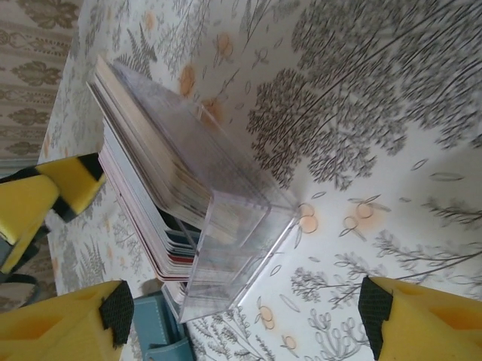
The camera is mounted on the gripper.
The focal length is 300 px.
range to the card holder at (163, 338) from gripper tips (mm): 184
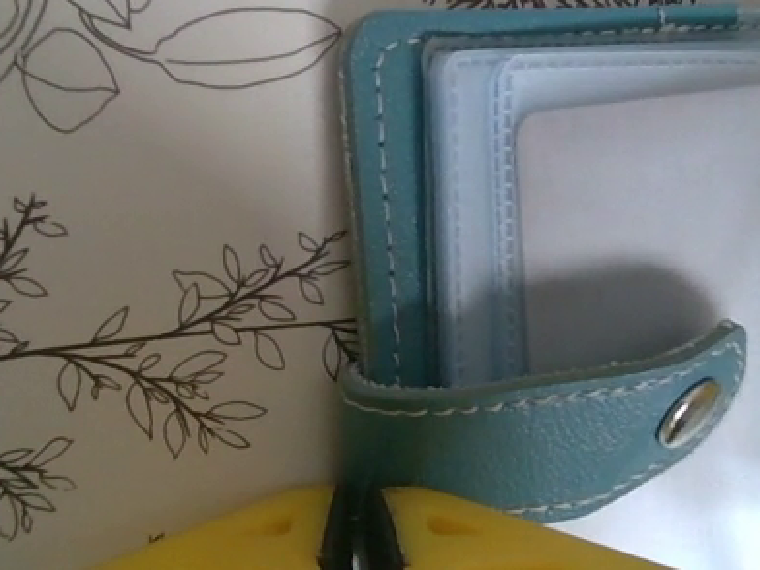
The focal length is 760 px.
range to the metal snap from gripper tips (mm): 41
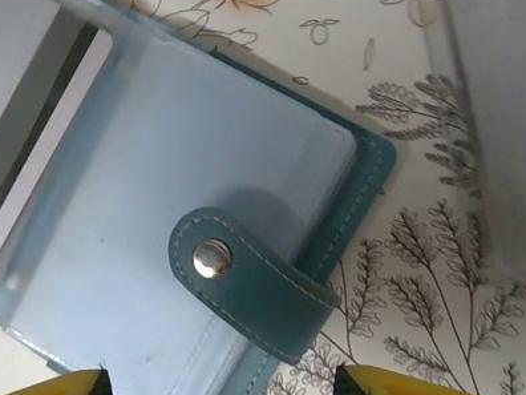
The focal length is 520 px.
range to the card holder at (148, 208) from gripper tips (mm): 66
